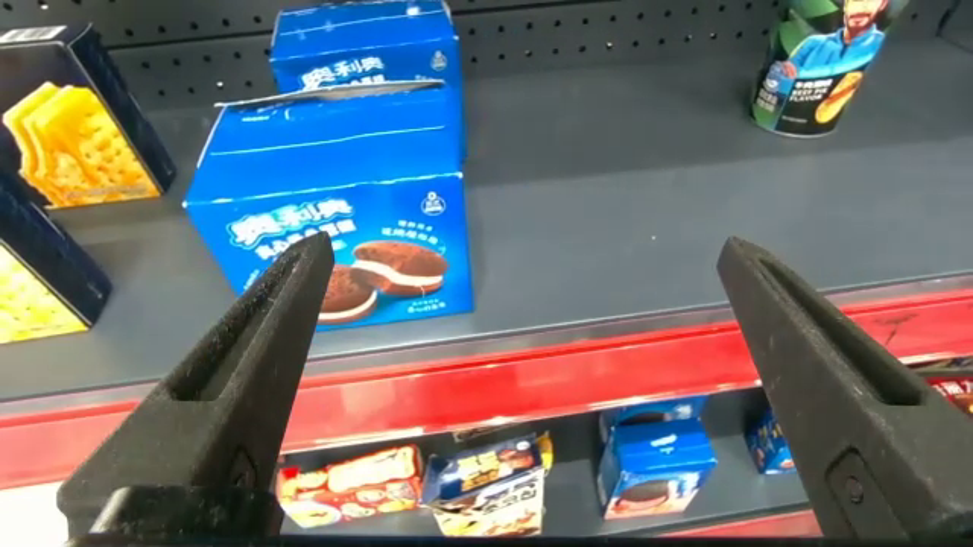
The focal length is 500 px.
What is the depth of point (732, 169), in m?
0.336
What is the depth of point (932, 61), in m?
0.432
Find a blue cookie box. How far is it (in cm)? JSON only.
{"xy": [768, 447], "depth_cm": 56.3}
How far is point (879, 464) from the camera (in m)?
0.072
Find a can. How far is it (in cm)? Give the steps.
Pixel: (829, 32)
Endpoints: (776, 30), (862, 79)
Size in pixels = sqrt((862 - 776)^2 + (79 - 30)^2) = 99 px
Physical size ≈ 6.7 cm
Distance from the camera = focal length * physical size / size in pixels = 500 * 6.7 / 99 = 33.8 cm
